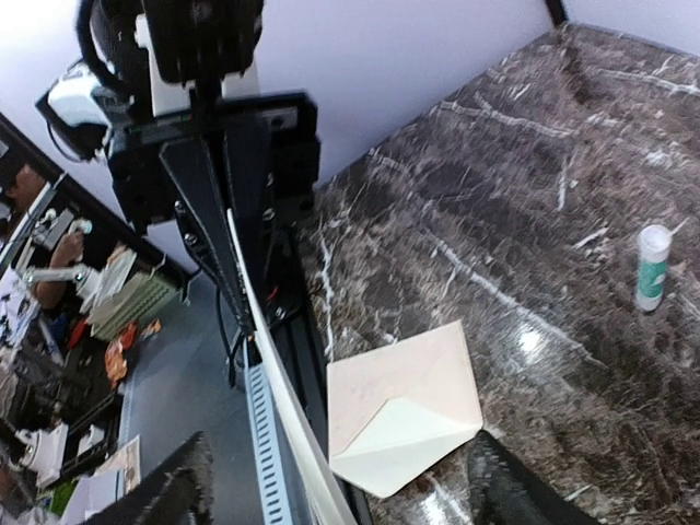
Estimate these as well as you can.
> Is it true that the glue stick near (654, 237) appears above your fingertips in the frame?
yes
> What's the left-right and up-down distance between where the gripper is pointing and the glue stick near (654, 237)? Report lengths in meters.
right by 0.220 m and up by 0.018 m
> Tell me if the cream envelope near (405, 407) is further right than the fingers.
yes
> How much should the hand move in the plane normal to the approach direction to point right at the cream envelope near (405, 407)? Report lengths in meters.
right by 0.062 m and down by 0.183 m
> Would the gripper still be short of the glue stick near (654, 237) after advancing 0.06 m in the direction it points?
yes
